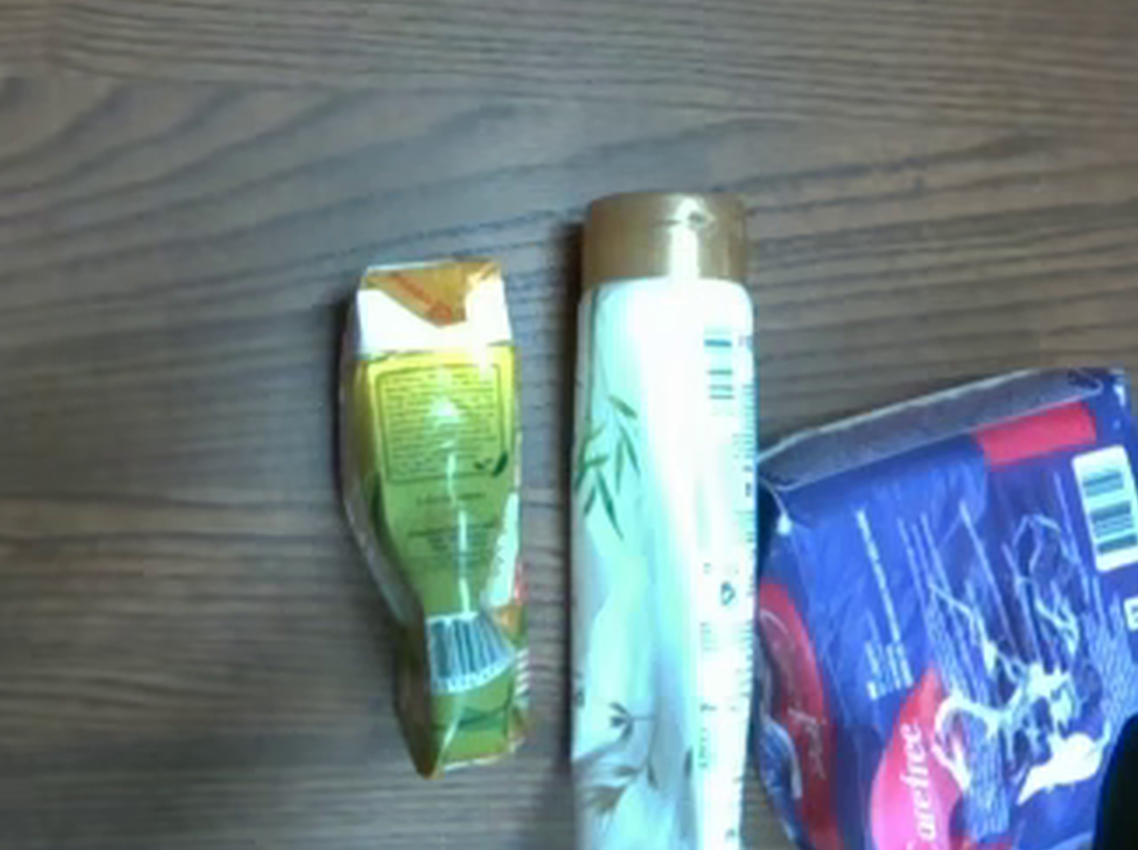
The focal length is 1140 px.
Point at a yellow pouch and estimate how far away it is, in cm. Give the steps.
Pixel: (439, 494)
Endpoints: (423, 264), (437, 775)
Size in the image = sqrt((437 - 423)^2 + (775 - 264)^2) = 511 px
Real size ≈ 12.9 cm
Depth = focal length * real size / size in the image = 1140 * 12.9 / 511 = 28.8 cm
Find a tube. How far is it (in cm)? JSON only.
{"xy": [656, 585], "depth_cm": 30.7}
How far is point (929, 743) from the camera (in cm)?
30.5
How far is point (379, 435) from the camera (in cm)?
28.9
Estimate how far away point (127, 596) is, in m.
0.329
